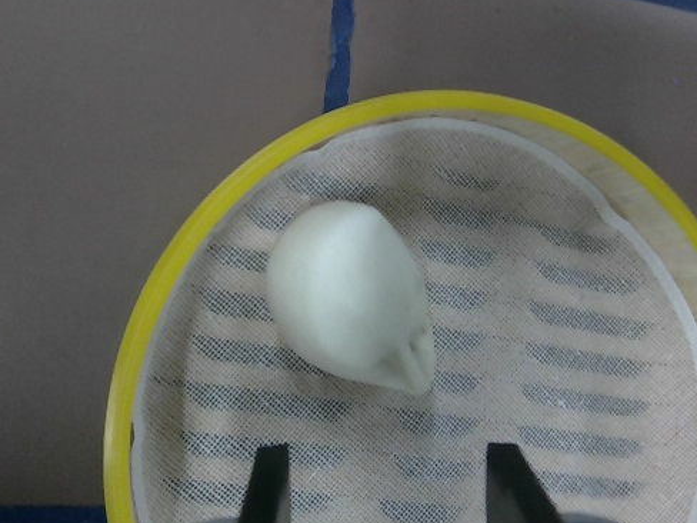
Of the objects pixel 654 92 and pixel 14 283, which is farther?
pixel 654 92

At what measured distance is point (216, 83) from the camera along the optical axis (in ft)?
0.84

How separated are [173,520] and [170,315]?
0.07m

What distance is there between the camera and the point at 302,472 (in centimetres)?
23.8

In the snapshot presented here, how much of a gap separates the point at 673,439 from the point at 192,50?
0.24 meters

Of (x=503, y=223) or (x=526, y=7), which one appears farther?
(x=526, y=7)

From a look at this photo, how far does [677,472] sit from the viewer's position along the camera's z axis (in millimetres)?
257

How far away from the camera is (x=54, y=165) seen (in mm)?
237

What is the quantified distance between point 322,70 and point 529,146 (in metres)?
0.09

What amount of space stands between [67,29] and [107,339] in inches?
4.54

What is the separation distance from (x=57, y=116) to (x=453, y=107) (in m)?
0.14

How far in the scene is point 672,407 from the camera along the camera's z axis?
0.856ft

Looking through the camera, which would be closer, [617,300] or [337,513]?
[337,513]

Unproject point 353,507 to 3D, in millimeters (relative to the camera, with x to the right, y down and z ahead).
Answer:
(2, 89, 241)

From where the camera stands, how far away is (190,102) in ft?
0.83

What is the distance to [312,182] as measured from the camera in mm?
236

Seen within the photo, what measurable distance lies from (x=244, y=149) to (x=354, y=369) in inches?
3.77

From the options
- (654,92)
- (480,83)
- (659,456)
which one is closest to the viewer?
(659,456)

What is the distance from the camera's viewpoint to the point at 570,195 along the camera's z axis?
0.849 ft

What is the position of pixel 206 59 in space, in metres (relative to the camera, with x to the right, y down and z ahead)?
(-0.055, -0.078, 0.254)

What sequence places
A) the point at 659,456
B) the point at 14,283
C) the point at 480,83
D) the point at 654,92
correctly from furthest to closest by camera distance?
1. the point at 654,92
2. the point at 480,83
3. the point at 659,456
4. the point at 14,283

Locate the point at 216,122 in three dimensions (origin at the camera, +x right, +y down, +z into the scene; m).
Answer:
(-0.051, -0.054, 0.254)

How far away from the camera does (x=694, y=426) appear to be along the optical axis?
25.7 centimetres
